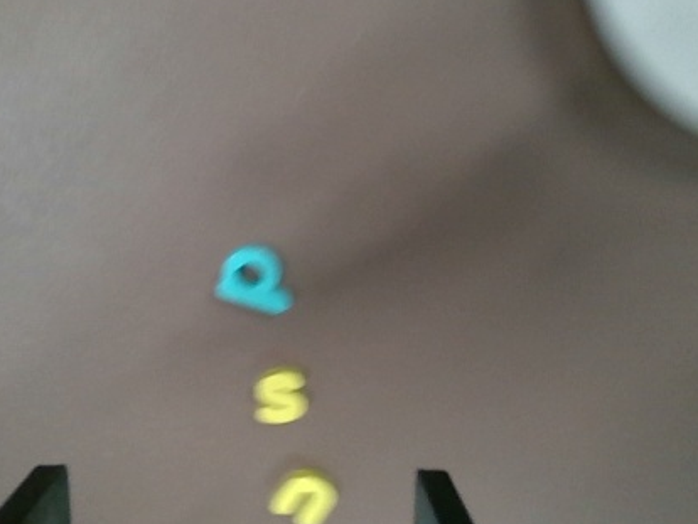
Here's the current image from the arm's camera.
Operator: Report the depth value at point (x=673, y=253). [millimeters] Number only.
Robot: 315
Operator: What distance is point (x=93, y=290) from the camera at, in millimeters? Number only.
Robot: 281
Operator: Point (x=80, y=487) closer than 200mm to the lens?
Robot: No.
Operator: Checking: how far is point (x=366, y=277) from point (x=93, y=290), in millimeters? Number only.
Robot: 122
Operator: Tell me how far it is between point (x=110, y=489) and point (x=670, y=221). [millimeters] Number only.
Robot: 290
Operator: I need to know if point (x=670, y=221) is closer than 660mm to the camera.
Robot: Yes.
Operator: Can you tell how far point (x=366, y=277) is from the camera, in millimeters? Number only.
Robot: 297
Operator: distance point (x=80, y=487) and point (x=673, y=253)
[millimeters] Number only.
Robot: 300
